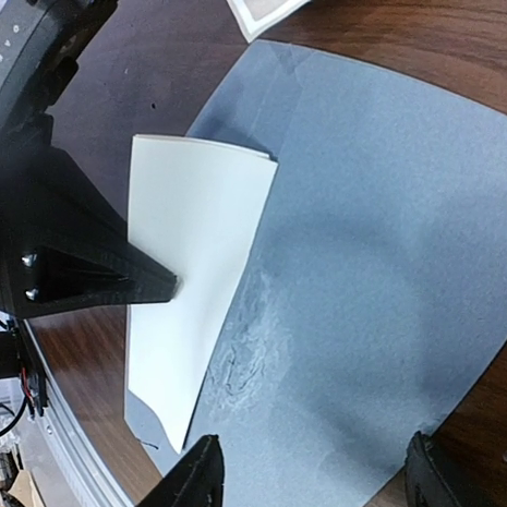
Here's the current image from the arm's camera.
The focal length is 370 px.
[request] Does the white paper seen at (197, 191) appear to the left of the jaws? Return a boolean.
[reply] true
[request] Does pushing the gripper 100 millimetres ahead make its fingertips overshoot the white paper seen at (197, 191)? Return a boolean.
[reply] true
